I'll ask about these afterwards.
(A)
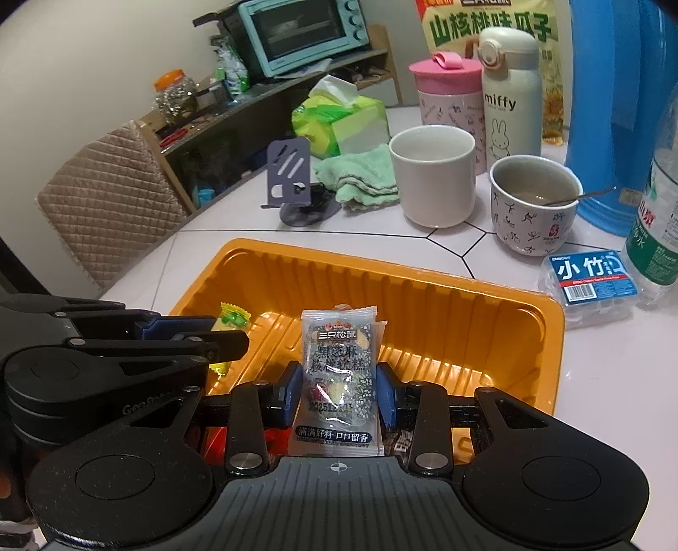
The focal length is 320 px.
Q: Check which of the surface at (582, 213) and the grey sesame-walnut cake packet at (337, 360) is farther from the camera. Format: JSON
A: {"value": "surface at (582, 213)"}
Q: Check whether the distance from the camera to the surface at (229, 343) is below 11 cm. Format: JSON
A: {"value": false}
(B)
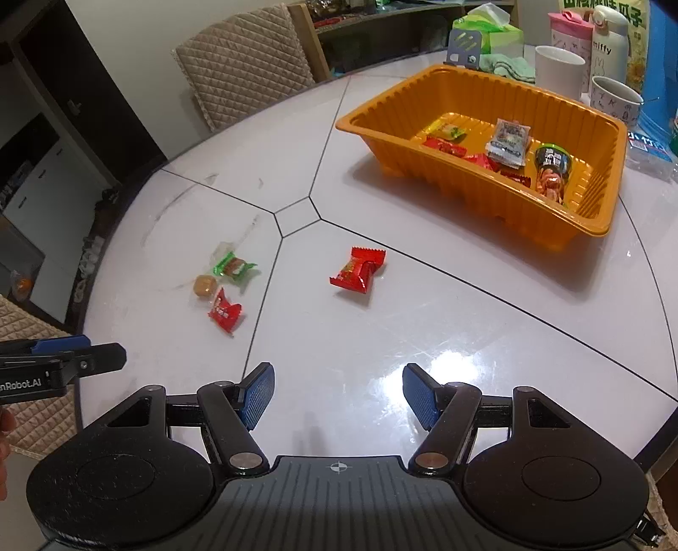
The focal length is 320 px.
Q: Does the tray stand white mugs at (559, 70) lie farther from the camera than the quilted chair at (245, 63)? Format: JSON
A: {"value": false}
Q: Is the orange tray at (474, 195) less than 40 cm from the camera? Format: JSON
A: {"value": true}
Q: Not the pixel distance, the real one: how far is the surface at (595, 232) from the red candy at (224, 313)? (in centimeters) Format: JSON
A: {"value_cm": 30.7}
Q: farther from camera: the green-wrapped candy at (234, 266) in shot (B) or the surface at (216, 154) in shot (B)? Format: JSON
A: {"value": "surface at (216, 154) in shot (B)"}
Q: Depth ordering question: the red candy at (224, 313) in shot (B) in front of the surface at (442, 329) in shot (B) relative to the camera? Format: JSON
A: {"value": false}
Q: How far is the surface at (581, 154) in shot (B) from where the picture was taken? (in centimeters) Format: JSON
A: {"value_cm": 26.9}
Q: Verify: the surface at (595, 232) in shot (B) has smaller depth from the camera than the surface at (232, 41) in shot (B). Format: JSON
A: {"value": true}
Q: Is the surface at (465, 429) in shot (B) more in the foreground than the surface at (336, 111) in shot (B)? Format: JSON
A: {"value": true}
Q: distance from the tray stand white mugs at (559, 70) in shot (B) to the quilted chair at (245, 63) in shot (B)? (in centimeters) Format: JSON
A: {"value_cm": 101.0}
